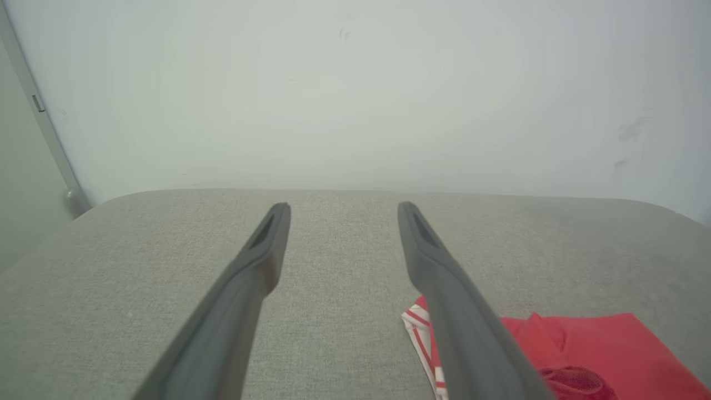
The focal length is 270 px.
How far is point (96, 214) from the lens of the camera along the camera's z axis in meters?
0.403

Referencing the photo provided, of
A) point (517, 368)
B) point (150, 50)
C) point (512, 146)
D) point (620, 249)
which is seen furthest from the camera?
point (512, 146)

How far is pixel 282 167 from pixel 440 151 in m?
0.392

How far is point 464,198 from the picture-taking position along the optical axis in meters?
0.487

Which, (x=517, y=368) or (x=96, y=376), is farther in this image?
(x=96, y=376)

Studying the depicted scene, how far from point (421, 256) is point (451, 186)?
26.74 inches

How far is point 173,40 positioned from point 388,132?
492 mm

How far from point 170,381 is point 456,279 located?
66 mm

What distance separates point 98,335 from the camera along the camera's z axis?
22.4cm

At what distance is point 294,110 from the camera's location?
2.026 ft

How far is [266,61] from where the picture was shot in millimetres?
570

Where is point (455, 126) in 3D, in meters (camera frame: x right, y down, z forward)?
(0.242, -0.148, 0.644)

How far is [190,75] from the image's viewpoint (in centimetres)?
57.8

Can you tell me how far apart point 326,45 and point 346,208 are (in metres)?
0.354

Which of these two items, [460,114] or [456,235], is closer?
[456,235]

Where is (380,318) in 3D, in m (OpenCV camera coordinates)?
(0.025, 0.120, 0.253)

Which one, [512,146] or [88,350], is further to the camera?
[512,146]

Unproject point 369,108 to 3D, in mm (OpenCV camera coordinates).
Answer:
(37, -183, 619)

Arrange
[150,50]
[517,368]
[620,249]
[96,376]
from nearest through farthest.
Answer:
[517,368] → [96,376] → [620,249] → [150,50]

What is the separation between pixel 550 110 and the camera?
63.1 centimetres

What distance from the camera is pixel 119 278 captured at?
282 millimetres

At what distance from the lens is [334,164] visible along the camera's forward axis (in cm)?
67.9
